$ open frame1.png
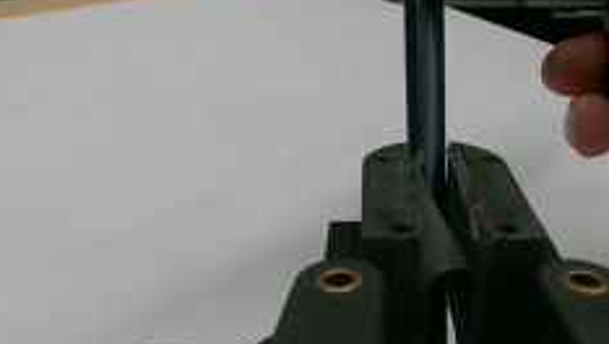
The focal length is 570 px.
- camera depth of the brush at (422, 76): 0.094 m
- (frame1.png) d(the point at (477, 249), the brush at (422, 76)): 0.032 m
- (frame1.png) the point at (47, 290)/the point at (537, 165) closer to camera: The point at (47, 290)
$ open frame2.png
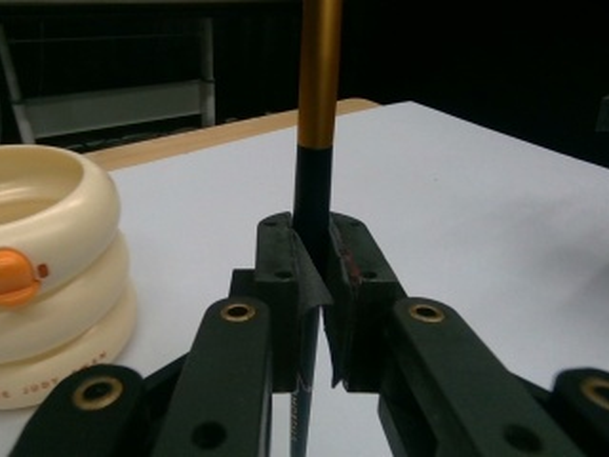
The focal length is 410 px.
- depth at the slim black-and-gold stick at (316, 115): 0.079 m
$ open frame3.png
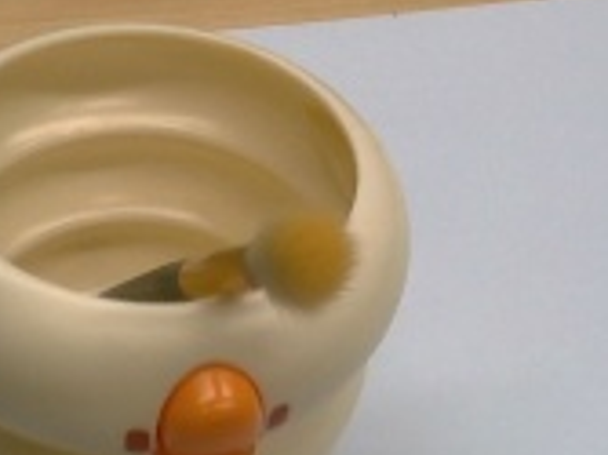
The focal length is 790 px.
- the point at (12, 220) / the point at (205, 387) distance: 0.095 m
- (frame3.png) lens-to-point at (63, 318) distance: 0.117 m
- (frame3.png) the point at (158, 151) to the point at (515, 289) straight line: 0.141 m
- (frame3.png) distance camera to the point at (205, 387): 0.119 m
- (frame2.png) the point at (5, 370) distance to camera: 0.167 m
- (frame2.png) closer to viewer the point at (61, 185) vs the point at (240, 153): The point at (61, 185)
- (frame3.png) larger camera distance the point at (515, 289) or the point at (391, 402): The point at (515, 289)
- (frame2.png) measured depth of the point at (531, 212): 0.404 m
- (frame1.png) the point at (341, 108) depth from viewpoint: 0.327 m
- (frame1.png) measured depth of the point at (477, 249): 0.076 m
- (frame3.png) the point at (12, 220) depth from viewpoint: 0.190 m
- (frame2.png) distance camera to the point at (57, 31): 1.314 m
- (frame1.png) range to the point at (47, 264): 0.207 m
